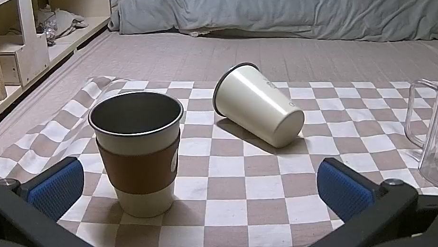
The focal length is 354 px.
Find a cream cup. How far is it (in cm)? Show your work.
Pixel: (258, 104)
Endpoints: (222, 76), (291, 142)
Size in pixels = sqrt((291 - 222)^2 + (142 - 76)^2) = 95 px
Physical size: about 12.4 cm
Distance = focal length * physical size / size in pixels = 354 * 12.4 / 95 = 46.2 cm
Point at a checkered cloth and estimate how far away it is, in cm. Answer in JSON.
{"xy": [248, 187], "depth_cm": 36.3}
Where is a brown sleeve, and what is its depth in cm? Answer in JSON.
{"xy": [138, 172], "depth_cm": 29.1}
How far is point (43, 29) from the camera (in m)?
0.93
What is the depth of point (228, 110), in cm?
46.0
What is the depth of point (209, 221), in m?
0.32
